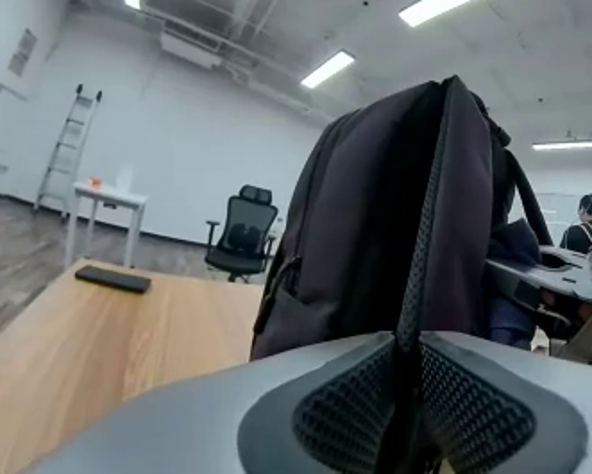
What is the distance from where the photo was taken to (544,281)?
0.489 feet

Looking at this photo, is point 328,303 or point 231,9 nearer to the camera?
point 328,303

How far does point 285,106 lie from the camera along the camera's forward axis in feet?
15.976

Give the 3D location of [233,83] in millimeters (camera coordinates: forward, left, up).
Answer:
(4499, 1234, 2586)

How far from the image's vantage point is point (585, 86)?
2.006 m

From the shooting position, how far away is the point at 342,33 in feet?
10.869

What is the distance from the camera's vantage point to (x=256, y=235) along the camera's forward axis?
289.0 centimetres

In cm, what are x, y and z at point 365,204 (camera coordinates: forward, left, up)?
(20.0, -5.1, 2.4)

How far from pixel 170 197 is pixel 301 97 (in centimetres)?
273.5

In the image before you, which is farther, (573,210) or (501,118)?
(501,118)

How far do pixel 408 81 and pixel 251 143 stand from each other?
117.79 inches

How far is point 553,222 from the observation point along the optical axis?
3.466 metres

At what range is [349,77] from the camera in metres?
4.601

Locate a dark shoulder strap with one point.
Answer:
[430, 211]

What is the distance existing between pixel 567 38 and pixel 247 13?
13.820ft

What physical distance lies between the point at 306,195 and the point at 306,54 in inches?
194.37

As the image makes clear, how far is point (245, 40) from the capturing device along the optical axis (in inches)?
156.59

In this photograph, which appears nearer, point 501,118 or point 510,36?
point 510,36
